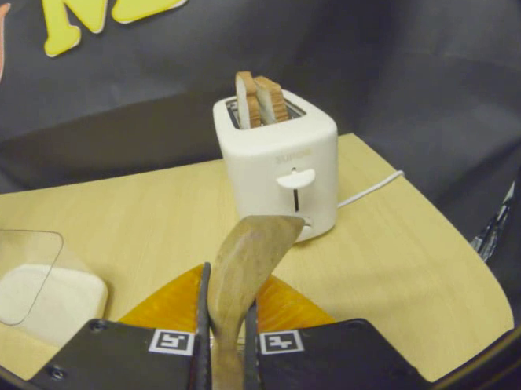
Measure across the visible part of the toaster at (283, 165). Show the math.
Actual size: about 11.6 cm
Edges: (228, 173), (338, 159)
Size in the image = sqrt((338 - 228)^2 + (173 - 159)^2) = 111 px
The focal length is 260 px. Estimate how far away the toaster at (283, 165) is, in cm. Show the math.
Distance from the camera = focal length * actual size / size in the image = 260 * 11.6 / 111 = 27.2 cm
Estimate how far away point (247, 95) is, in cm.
30.6
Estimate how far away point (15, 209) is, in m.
0.529
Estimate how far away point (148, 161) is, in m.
0.555
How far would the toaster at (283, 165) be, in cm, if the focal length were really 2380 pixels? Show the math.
Distance from the camera = focal length * actual size / size in the image = 2380 * 11.6 / 111 = 248.7 cm
